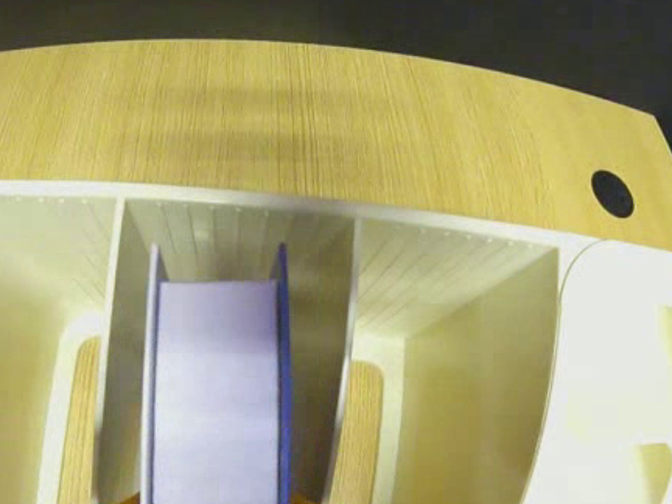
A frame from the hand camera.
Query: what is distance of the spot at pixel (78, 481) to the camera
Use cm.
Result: 25.2
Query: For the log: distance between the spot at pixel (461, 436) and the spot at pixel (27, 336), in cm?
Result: 25.0
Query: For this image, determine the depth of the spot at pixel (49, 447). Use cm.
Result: 25.8
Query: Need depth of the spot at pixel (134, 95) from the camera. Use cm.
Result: 38.3
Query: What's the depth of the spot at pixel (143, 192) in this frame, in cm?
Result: 15.6
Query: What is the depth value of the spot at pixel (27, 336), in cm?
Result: 24.5
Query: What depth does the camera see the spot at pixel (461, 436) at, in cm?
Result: 23.4
